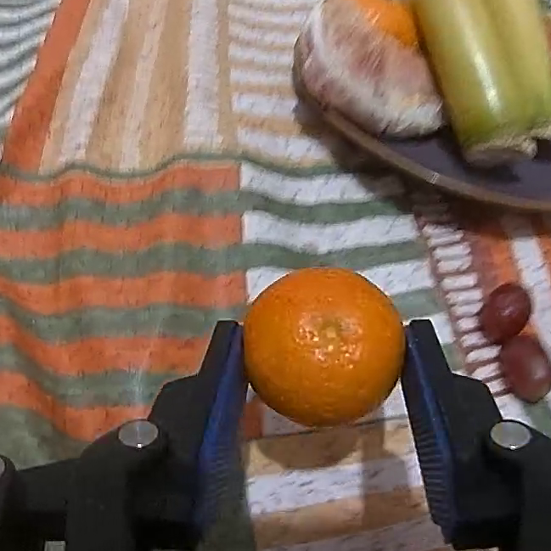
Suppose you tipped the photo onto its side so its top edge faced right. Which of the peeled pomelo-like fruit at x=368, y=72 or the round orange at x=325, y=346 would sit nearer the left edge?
The round orange

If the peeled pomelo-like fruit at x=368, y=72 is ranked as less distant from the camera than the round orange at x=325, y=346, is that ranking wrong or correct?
Wrong

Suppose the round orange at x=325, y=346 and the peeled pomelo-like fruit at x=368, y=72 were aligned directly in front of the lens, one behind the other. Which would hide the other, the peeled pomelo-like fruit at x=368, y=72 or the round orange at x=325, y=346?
The round orange

